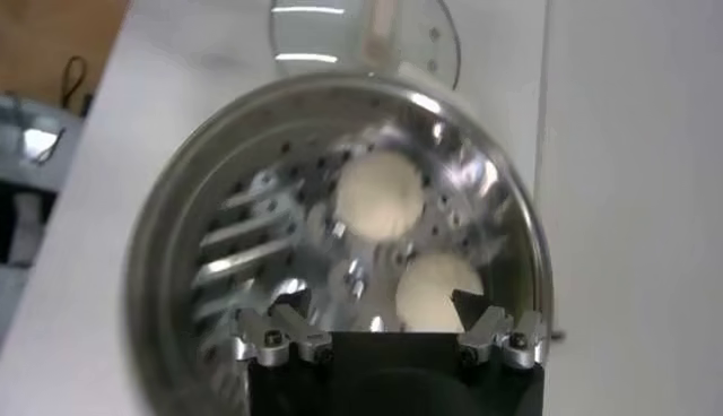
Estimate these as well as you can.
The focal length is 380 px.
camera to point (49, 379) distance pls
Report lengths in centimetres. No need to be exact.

The depth is 37 cm.

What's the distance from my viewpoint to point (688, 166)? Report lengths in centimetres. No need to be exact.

I'd estimate 67 cm.

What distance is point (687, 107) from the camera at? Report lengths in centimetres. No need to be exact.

I'd estimate 70 cm.

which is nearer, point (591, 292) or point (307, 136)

Going with point (307, 136).

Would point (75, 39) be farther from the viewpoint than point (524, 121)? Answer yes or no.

Yes

